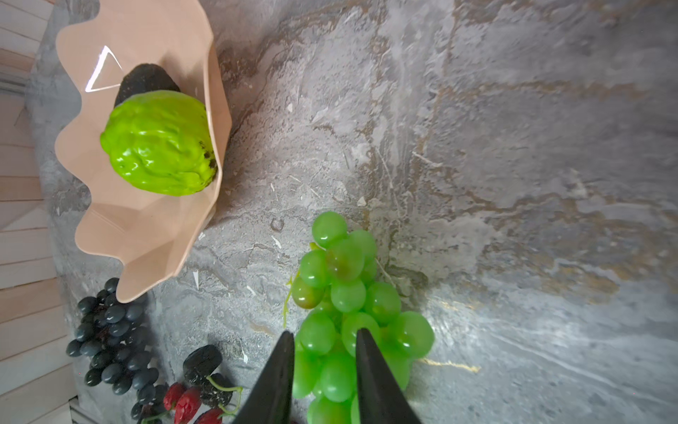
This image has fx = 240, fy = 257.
Q1. A card covers exactly one half of the image, right or left. Which half must it be if the bright green knobbly round fruit at (156,142) is hidden?
(a) left (b) right
A1. (a)

Q2. After giving the photo a quarter turn to the right, is the gripper below or above the bright green knobbly round fruit at (156,142)?
(a) above (b) below
A2. (b)

Q3. Turning the image 90 degrees counterclockwise, in which half would the fruit bowl at (142,227) land, top or bottom?
(a) top (b) bottom
A3. (b)

